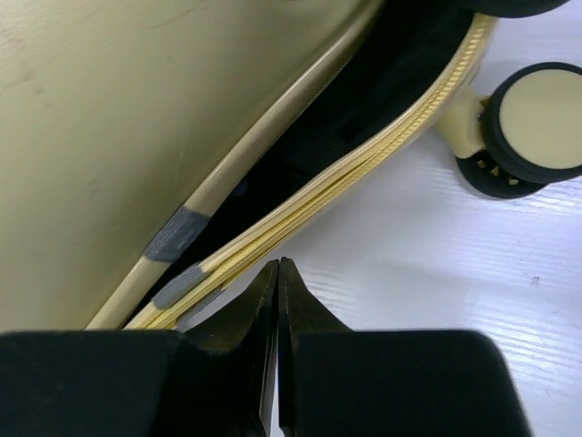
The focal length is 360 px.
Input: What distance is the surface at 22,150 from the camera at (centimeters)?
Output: 10.0 centimeters
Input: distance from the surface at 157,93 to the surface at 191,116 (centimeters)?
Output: 1.5 centimeters
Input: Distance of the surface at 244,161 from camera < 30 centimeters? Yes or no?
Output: Yes
